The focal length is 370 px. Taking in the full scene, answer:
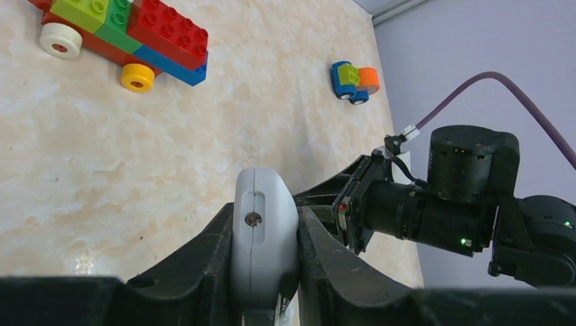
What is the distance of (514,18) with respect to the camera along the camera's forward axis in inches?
29.32

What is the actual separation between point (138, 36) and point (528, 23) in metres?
0.754

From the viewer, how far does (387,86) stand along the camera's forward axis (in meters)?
0.899

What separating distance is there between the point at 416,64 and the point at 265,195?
83.6 centimetres

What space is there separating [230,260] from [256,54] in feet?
1.358

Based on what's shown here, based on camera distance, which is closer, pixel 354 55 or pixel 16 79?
pixel 16 79

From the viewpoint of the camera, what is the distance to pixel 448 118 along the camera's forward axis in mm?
811

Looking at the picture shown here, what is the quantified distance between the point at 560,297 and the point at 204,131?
1.200ft

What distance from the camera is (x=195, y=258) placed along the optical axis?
0.290 feet

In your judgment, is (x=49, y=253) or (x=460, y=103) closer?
(x=49, y=253)

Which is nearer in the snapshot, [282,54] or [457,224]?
[457,224]

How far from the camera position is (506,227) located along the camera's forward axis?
12.48 inches

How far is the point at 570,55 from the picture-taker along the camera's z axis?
689mm

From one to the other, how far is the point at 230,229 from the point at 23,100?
8.96 inches

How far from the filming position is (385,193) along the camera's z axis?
38.1 cm

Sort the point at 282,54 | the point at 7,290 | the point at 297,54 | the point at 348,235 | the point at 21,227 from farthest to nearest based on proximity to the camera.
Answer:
the point at 297,54
the point at 282,54
the point at 348,235
the point at 21,227
the point at 7,290

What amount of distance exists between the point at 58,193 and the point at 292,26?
42.8 centimetres

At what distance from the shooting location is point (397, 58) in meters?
0.886

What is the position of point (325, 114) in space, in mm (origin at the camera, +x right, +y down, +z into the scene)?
(58, -77, 590)

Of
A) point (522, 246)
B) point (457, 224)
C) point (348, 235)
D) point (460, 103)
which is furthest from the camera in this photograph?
point (460, 103)

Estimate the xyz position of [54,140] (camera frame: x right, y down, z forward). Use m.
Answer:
(-0.173, -0.017, 0.260)

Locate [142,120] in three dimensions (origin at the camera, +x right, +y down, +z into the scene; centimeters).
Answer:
(-13.1, -3.9, 32.4)

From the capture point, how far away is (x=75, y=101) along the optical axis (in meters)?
0.278
